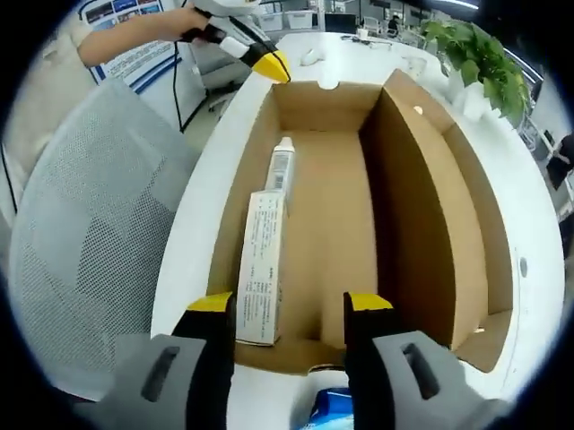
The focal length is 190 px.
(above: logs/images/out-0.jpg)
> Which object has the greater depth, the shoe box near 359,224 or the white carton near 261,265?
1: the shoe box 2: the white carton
1
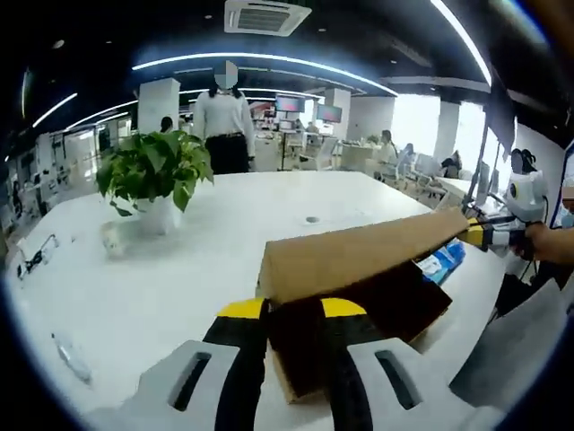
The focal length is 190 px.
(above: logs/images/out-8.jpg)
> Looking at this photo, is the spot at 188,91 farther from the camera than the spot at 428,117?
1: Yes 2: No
1
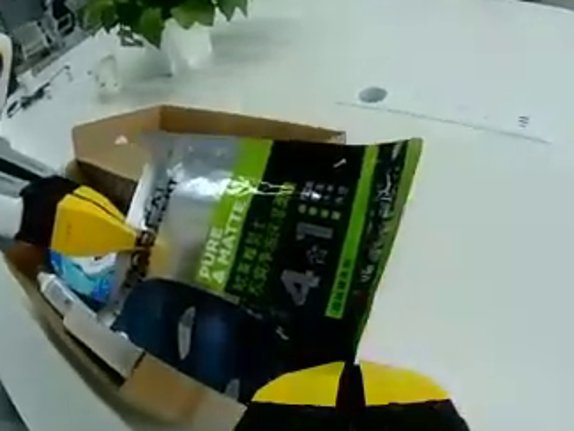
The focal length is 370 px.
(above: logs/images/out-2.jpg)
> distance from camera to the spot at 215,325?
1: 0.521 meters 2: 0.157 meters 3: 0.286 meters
2
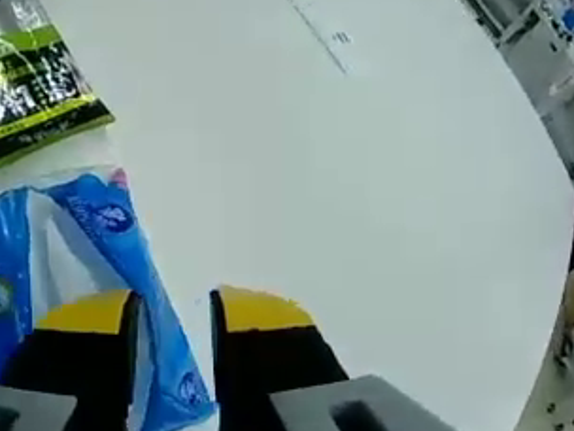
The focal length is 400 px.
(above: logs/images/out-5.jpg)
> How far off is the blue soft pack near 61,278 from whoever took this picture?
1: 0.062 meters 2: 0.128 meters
2
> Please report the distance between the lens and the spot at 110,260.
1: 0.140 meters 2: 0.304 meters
1
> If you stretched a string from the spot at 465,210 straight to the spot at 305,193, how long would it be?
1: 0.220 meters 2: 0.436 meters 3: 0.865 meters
1
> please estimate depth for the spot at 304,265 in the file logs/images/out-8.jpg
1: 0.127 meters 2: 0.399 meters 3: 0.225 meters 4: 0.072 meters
1
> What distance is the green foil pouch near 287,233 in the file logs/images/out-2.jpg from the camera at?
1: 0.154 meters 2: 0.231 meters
1
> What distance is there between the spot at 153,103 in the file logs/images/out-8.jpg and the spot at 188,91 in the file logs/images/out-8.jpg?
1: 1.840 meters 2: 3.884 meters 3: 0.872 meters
1
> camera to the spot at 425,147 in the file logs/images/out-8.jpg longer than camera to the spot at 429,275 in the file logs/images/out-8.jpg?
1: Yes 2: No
1
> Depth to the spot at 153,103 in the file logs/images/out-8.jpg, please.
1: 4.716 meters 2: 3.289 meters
2
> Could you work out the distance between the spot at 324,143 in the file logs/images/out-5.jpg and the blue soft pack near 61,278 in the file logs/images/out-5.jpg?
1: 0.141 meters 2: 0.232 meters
2
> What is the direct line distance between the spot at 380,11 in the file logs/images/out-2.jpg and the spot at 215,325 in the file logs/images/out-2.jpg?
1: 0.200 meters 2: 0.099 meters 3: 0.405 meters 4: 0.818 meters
4
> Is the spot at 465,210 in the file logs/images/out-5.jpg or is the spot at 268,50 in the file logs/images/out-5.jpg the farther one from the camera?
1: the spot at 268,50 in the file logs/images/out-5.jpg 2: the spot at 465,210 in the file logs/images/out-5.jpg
2
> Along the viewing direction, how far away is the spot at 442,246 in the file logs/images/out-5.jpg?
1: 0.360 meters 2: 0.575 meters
1
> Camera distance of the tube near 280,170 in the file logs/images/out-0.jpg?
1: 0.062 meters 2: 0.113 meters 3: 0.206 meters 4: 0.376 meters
3
